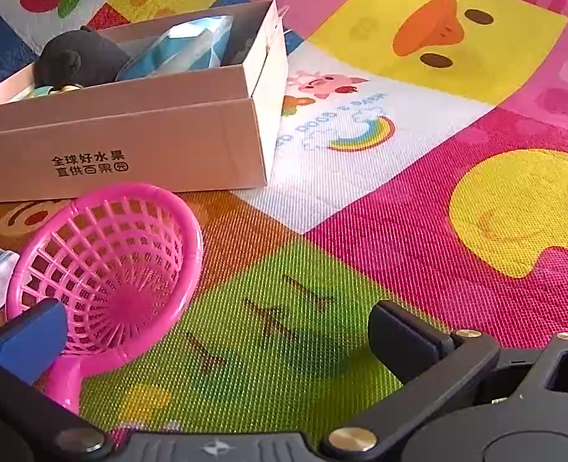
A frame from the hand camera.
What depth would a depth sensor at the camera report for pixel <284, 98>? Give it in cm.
about 35.7 centimeters
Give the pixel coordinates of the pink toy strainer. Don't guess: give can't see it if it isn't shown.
<111, 272>
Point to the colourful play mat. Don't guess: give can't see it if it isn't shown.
<457, 123>
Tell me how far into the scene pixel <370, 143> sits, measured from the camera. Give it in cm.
about 27.9 centimeters
